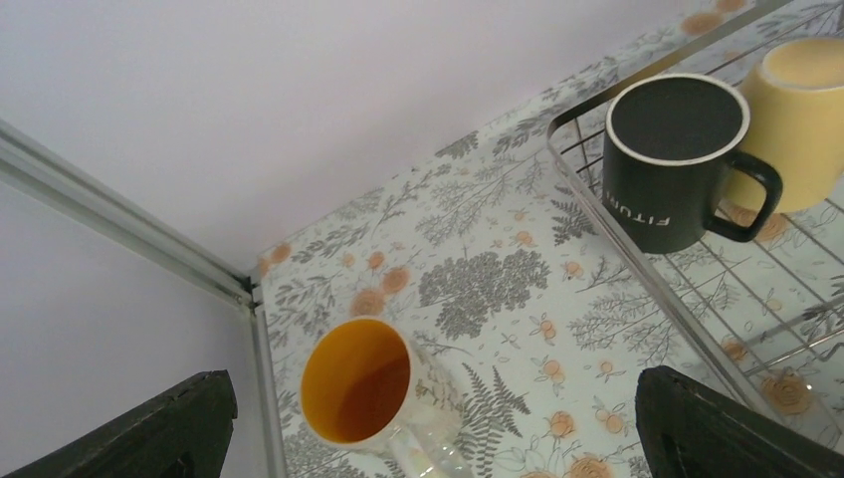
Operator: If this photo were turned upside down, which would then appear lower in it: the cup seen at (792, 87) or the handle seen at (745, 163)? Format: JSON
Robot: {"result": "the cup"}
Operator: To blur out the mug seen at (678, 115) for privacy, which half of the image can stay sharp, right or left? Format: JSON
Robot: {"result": "left"}
